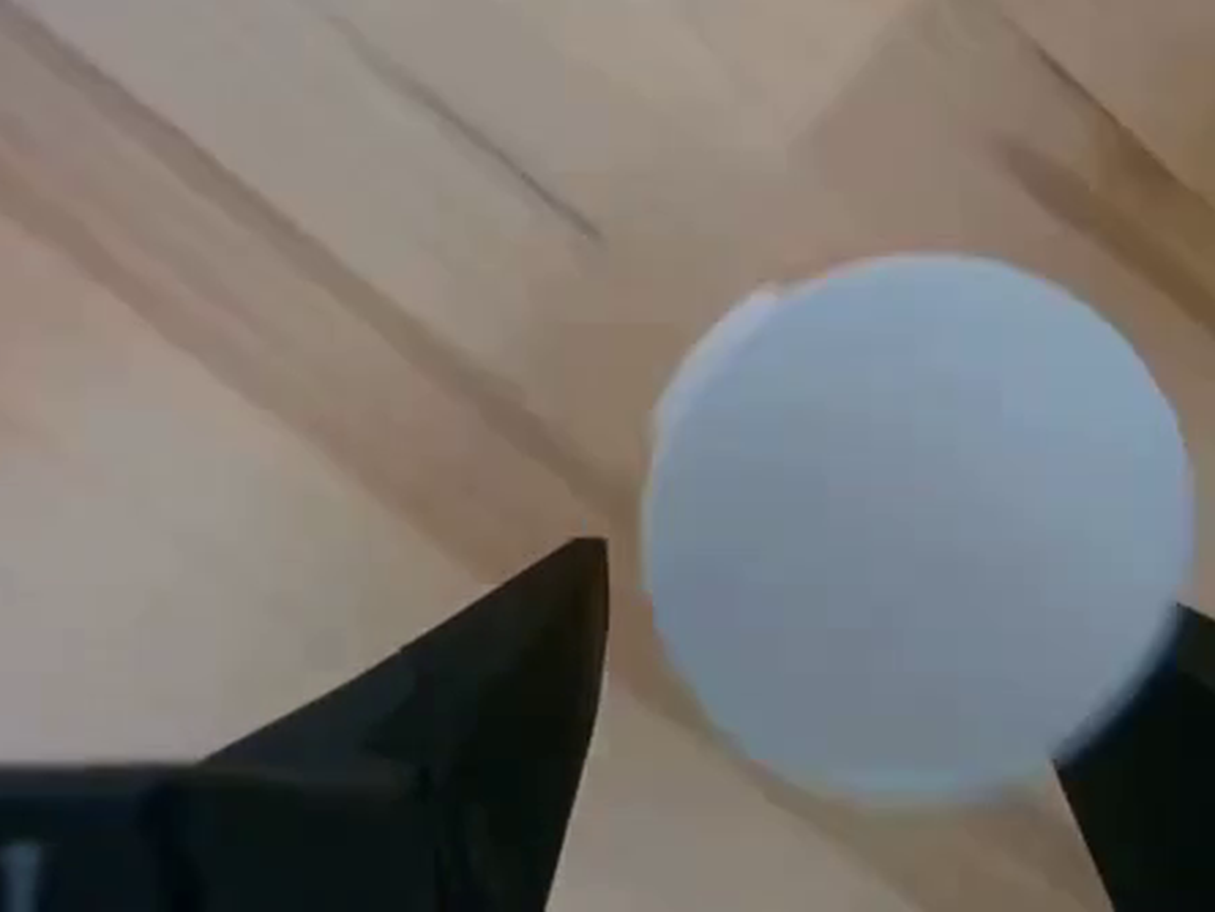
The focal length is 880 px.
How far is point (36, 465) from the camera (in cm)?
12.2
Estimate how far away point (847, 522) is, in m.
0.068
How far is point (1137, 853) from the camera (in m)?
0.079
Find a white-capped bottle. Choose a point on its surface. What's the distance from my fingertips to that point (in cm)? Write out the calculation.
Where the fingertips would meet: pixel (822, 574), depth ≈ 10.9 cm
White-capped bottle: pixel (918, 520), depth ≈ 6.8 cm
Forward = object depth - fingertip depth = 6.8 - 10.9 = -4.1 cm
Right of the fingertips ≈ 0.3 cm
Down from the fingertips ≈ -1.1 cm
Distance = sqrt(forward^2 + right^2 + down^2) = sqrt((-4.1)^2 + 0.3^2 + (-1.1)^2) = 4.3 cm
